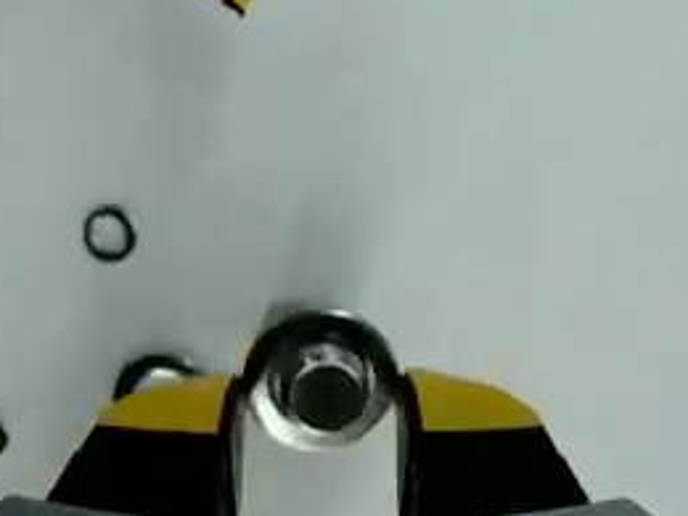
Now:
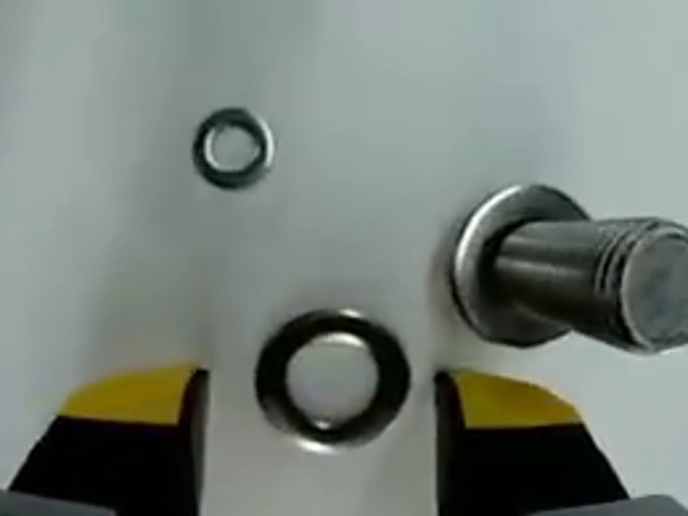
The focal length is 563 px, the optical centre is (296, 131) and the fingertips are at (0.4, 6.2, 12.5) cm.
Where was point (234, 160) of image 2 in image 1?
[110, 244]
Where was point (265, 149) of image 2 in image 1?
[133, 239]
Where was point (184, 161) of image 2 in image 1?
[78, 238]
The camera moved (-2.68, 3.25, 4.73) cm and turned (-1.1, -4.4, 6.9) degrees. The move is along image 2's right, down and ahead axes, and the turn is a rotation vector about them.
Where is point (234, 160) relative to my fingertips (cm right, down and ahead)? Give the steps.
In image 1: (110, 244)
Lens distortion: too large to triangulate
Depth by eye: about 13.1 cm
Right of the camera = (x - centre x) * depth / focal length = (234 - 296) * 13.1 / 563 = -1.4 cm
Down from the camera = (y - centre y) * depth / focal length = (160 - 131) * 13.1 / 563 = 0.7 cm
Offset = (right, down, depth) - fingertips = (-1.4, 0.7, 13.1) - (0.4, 6.2, 12.5) = (-1.8, -5.5, 0.6) cm
Would closing now pinch that exact spot? no
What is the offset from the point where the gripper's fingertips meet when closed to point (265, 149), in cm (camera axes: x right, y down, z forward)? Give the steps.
In image 1: (133, 239)
Lens distortion: small
With the camera's turn undone = (133, 239) rotated by (1.1, 4.4, -6.9) degrees = (192, 242)
Shift in y = 242 - 149 = 93 px
Pixels from centre = 242 - 131 = 111 px
Depth = (focal length * move down - pixels from centre * move ahead) / shift = (563 * 3.25 - 111 * 4.73) / 93 = (1829.75 - 525.03) / 93 = 1304.72 / 93 = 14.0 cm
Right of the camera = (x - centre x) * depth / focal length = (265 - 296) * 14.0 / 563 = -0.8 cm
Down from the camera = (y - centre y) * depth / focal length = (149 - 131) * 14.0 / 563 = 0.4 cm
Offset = (right, down, depth) - fingertips = (-0.8, 0.4, 14.0) - (0.4, 6.2, 12.5) = (-1.2, -5.8, 1.5) cm
Would closing now pinch that exact spot? no
